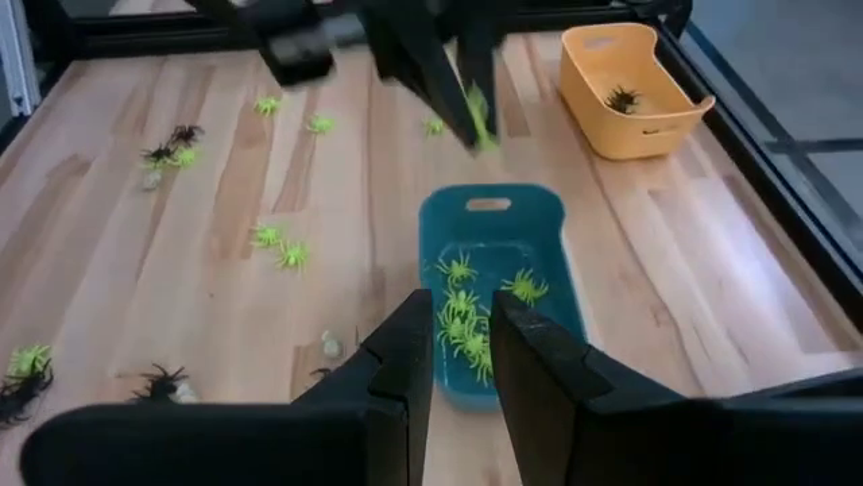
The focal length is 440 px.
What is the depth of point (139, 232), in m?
0.38
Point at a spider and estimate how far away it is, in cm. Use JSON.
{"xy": [163, 382], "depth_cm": 29.4}
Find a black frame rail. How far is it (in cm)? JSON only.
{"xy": [154, 34], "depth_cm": 55.4}
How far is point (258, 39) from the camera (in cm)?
20.9
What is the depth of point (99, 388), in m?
0.29
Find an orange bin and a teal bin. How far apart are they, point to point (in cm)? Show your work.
Orange bin: at (610, 62), depth ≈ 48.1 cm
Teal bin: at (492, 223), depth ≈ 34.4 cm
Difference in the image plane ≈ 23.6 cm
Depth difference = 48.1 − 34.4 = 13.7 cm
Total distance = √(difference in the image plane² + depth difference²) = √(23.6² + 13.7²) = 27.3 cm
